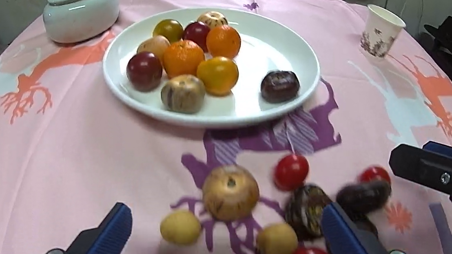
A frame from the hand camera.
**Question:** With fake shallow focus locked on the nearest part of the scene, which of the red cherry tomato at x=292, y=169 or the paper cup would look crisper?
**Answer:** the red cherry tomato

**Question:** In this photo, which way should my eyes move to go from the paper cup to the yellow fruit at x=181, y=226, left or right?
**Answer:** left

**Question:** If this photo were cropped to just its right half, would most of the paper cup survive the crop?
**Answer:** yes

**Question:** If this picture were rotated 90 degrees counterclockwise, which of the yellow fruit at x=181, y=226 or the red cherry tomato at x=292, y=169 would be further left?
**Answer:** the red cherry tomato

**Question:** Reading the photo as a north-up map, which of the red cherry tomato at x=292, y=169 or the paper cup would you reach first when walking in from its northern edge?
**Answer:** the paper cup

